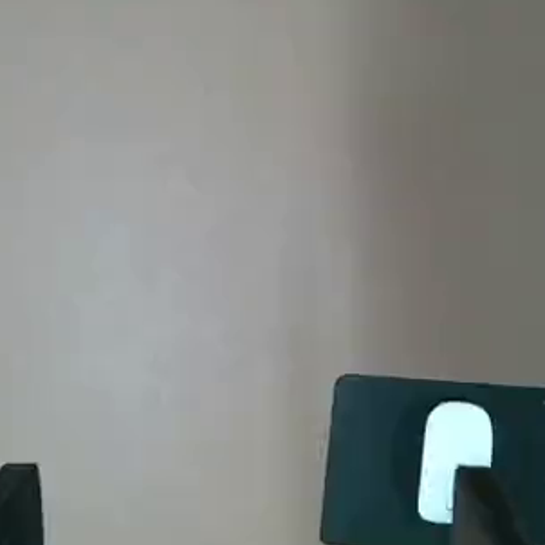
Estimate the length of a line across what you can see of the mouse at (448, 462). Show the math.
Physical size ≈ 5.7 cm
Edge pixels: (423, 460), (488, 466)
Size in the image = √((488 − 423)² + (466 − 460)²) = 65 px
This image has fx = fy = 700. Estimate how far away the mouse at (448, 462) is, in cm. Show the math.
Distance from the camera = focal length × physical size / size in the image = 700 × 5.7 / 65 = 61.4 cm
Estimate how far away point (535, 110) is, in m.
0.56
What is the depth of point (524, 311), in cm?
58.7
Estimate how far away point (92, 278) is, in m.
0.58
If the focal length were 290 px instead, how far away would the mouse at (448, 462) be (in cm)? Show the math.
Distance from the camera = focal length × physical size / size in the image = 290 × 5.7 / 65 = 25.4 cm
